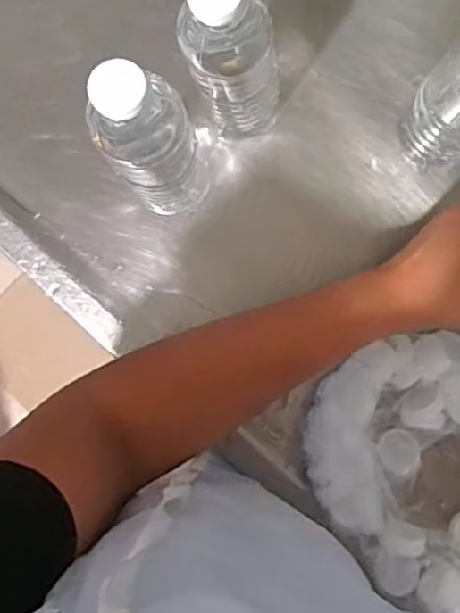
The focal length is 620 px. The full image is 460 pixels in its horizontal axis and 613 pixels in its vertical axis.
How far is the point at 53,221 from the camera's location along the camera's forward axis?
0.509 metres

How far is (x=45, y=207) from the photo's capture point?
510 mm

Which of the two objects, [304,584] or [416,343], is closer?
[304,584]

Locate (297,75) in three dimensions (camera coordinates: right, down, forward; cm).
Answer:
(5.9, -20.2, 50.3)

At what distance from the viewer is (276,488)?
0.507 meters

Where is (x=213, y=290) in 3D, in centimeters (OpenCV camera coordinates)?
(-1.3, -1.8, 51.9)

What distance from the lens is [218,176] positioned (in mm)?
508

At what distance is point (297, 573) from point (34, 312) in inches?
49.61

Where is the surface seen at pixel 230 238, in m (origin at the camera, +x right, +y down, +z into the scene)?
(0.000, -0.061, 0.517)

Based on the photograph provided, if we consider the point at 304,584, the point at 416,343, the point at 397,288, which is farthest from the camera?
the point at 416,343

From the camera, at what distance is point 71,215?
1.669 ft

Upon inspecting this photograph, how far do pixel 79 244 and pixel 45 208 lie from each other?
0.043 m

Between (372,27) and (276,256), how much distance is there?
22.3 cm

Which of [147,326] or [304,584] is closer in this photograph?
[304,584]

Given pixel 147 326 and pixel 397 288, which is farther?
pixel 147 326

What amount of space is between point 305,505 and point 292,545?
0.141 meters

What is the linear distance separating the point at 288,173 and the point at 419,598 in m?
0.328

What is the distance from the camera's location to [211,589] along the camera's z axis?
0.278 meters

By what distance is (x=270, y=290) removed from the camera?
521mm

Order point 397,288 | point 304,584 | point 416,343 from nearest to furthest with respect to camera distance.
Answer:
1. point 304,584
2. point 397,288
3. point 416,343

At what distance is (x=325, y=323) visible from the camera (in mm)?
394

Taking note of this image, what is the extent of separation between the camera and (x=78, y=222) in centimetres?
50.9

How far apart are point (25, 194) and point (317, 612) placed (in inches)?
14.65
